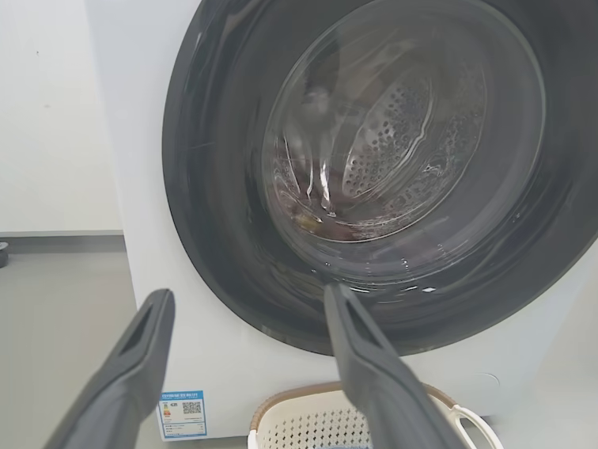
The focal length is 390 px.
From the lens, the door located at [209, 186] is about 38 centimetres away.
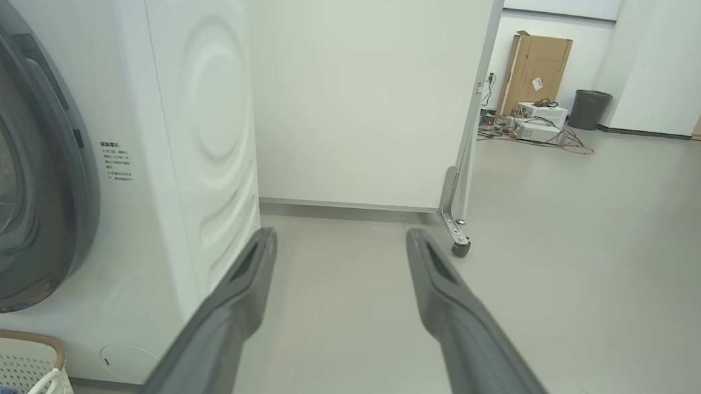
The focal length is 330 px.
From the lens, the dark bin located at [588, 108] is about 278 centimetres away.
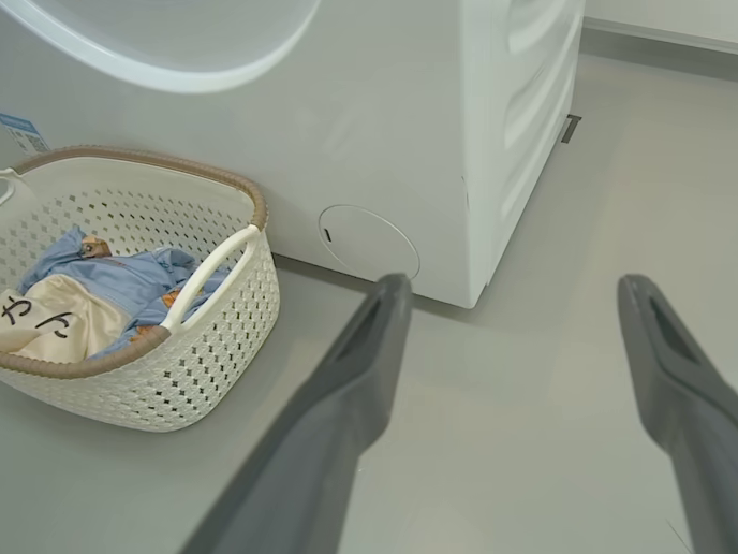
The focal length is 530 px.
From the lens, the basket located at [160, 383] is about 46 centimetres away.
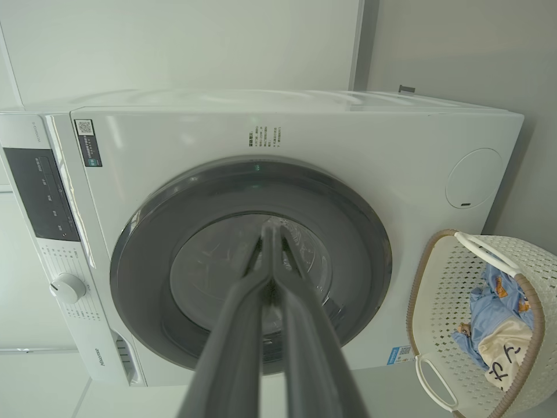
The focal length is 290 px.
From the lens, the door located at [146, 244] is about 41 centimetres away.
